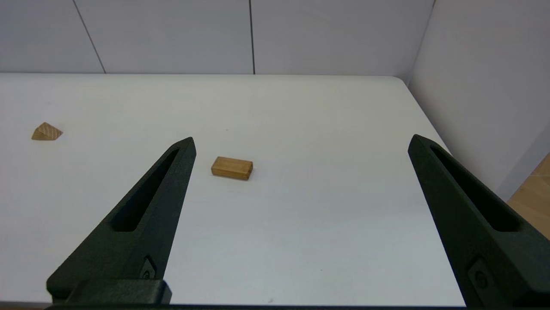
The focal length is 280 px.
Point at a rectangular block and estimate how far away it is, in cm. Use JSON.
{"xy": [233, 168], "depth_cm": 41.1}
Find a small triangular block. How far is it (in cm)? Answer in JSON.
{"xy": [46, 132], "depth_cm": 49.7}
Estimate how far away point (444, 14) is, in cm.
53.6
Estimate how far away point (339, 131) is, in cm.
49.9
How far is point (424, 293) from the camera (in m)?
0.278
